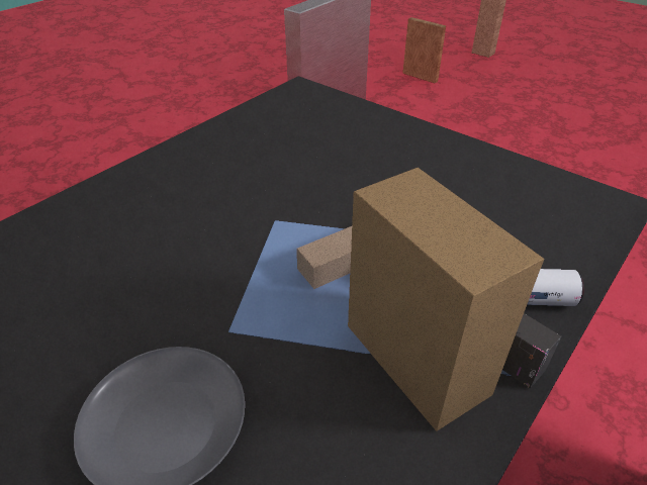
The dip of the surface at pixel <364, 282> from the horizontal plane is 90°.
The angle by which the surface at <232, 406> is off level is 29°.
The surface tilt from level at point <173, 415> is 0°.
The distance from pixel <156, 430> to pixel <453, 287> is 395 mm.
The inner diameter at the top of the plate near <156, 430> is 192 mm.
